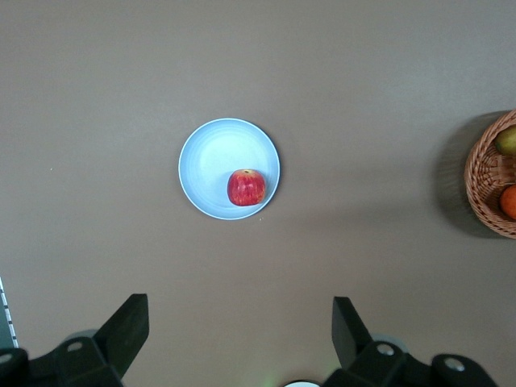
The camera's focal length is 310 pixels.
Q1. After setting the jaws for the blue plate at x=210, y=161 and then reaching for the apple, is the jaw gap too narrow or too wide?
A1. too wide

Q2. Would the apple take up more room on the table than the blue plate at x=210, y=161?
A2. no

